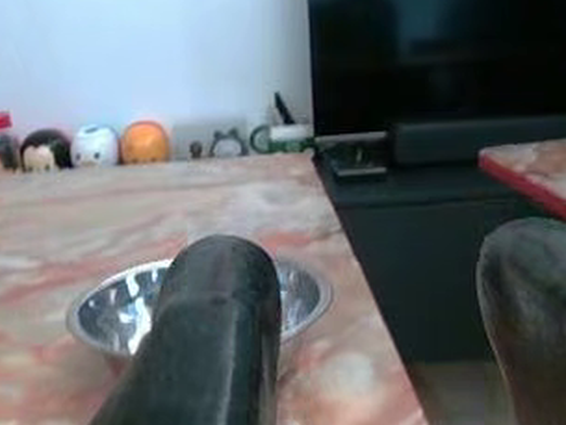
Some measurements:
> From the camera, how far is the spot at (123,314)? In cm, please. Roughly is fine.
About 44 centimetres.
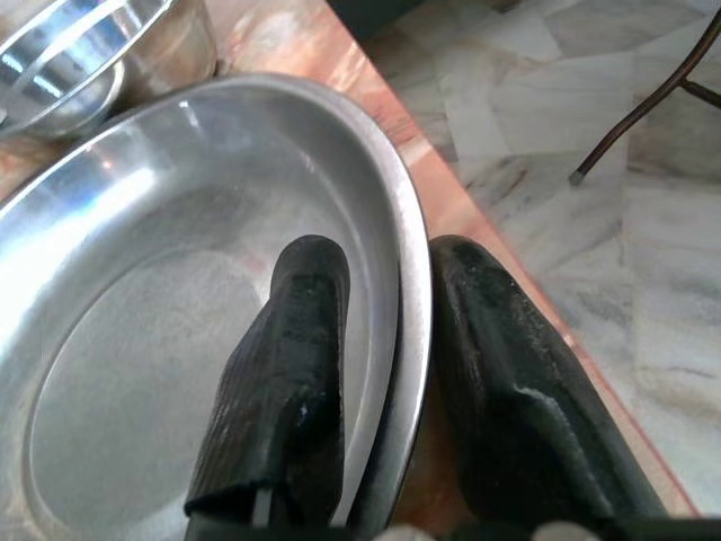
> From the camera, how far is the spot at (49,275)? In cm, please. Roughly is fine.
About 17 centimetres.
